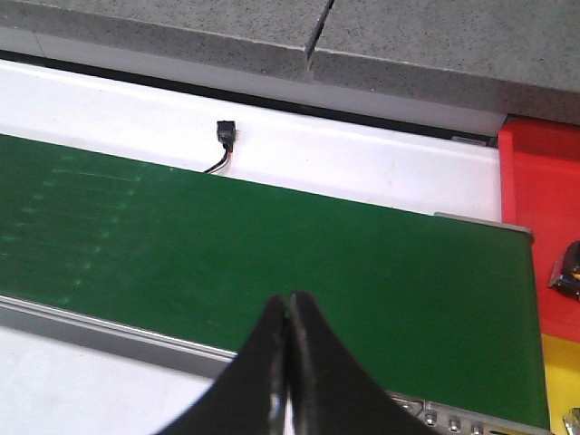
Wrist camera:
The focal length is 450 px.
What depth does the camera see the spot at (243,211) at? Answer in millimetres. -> Roughly 368 millimeters from the viewpoint.
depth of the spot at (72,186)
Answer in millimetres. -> The depth is 383 millimeters.
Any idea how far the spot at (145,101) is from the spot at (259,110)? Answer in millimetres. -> About 143 millimeters apart.
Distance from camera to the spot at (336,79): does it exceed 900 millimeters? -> no
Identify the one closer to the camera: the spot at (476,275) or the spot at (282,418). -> The spot at (282,418) is closer to the camera.
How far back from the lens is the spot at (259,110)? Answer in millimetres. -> 551 millimeters or so.
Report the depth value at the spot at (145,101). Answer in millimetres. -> About 558 millimeters from the camera.
